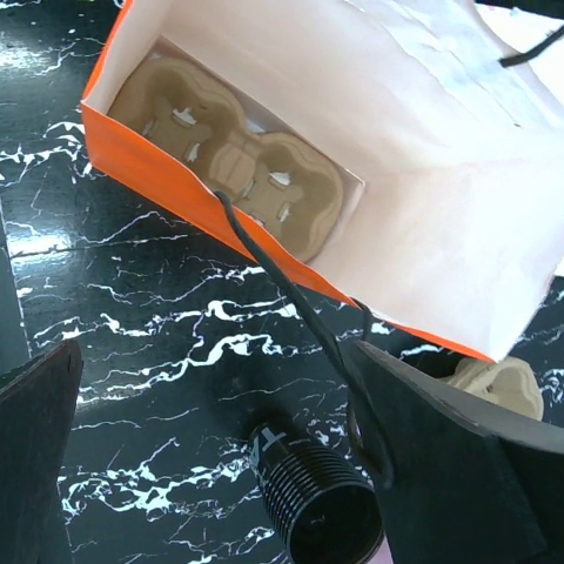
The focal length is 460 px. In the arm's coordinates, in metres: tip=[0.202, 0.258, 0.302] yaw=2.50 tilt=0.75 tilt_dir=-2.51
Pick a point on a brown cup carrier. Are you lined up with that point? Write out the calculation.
Brown cup carrier: at (274, 176)
Going straight down, the gripper lands at: (133, 258)
Error right in the image ≈ 0.129 m
Error up in the image ≈ 0.074 m
Image right, in the arm's axes = (cos(yaw), sin(yaw)) = (cos(2.50), sin(2.50)) = (-0.801, 0.598)
Image up, in the arm's axes = (-sin(yaw), cos(yaw)) = (-0.598, -0.801)
Move = error right · image right + error up · image up = 0.129 · (-0.801, 0.598) + 0.074 · (-0.598, -0.801) = (-0.148, 0.018) m
Target = tip + move = (0.202, 0.258) + (-0.148, 0.018) = (0.054, 0.276) m
Distance to move = √((-0.148)² + 0.018²) = 0.149 m
Lined up (within 0.02 m)? 0.149 ≥ 0.02, so no
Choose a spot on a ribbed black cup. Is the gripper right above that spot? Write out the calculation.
Ribbed black cup: at (338, 514)
Going straight down, the gripper lands at: (133, 258)
Error right in the image ≈ 0.164 m
Error up in the image ≈ -0.227 m
Image right, in the arm's axes = (cos(yaw), sin(yaw)) = (cos(2.50), sin(2.50)) = (-0.801, 0.598)
Image up, in the arm's axes = (-sin(yaw), cos(yaw)) = (-0.598, -0.801)
Move = error right · image right + error up · image up = 0.164 · (-0.801, 0.598) + (-0.227) · (-0.598, -0.801) = (0.004, 0.280) m
Target = tip + move = (0.202, 0.258) + (0.004, 0.280) = (0.206, 0.538) m
Distance to move = √(0.004² + 0.280²) = 0.280 m
Lined up (within 0.02 m)? 0.280 ≥ 0.02, so no
